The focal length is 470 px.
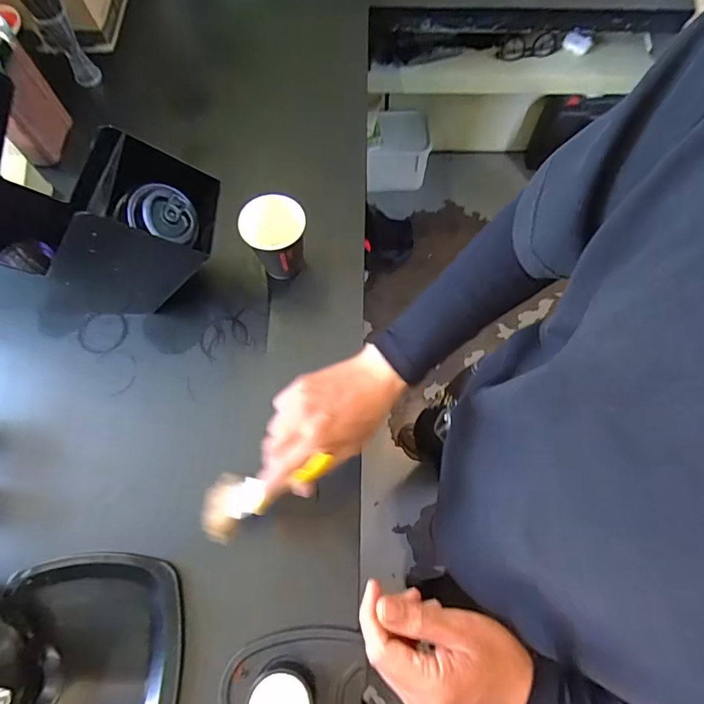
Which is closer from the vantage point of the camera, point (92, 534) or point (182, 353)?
point (92, 534)

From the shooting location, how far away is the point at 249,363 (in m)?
0.602

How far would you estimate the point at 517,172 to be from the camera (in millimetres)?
1804

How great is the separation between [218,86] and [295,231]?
0.761 m

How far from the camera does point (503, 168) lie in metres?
1.813

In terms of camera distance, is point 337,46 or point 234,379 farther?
point 337,46

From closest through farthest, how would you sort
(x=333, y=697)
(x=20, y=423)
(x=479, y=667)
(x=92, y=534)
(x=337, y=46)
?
(x=479, y=667)
(x=333, y=697)
(x=92, y=534)
(x=20, y=423)
(x=337, y=46)

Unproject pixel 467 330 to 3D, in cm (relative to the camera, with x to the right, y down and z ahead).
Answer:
(10.7, -2.0, 42.8)

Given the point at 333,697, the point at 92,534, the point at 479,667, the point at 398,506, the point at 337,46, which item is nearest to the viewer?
the point at 479,667

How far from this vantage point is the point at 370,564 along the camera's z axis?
4.419 ft

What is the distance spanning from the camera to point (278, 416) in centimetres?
46.8

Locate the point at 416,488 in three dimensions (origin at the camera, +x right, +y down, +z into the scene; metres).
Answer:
(0.201, 0.419, 1.434)

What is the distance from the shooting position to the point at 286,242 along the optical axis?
563 mm

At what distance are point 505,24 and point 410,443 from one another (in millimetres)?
1066

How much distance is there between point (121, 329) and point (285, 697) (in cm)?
46.4

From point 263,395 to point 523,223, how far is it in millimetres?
360

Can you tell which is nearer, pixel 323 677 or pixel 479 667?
pixel 479 667

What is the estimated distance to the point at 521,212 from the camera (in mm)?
400

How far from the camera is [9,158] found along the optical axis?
0.623 meters

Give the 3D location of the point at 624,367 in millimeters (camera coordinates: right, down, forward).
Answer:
(134, 8, 226)

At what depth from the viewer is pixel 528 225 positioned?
39.0 cm

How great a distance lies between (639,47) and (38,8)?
3.885 ft

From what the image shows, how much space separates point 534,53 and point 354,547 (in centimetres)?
114.1
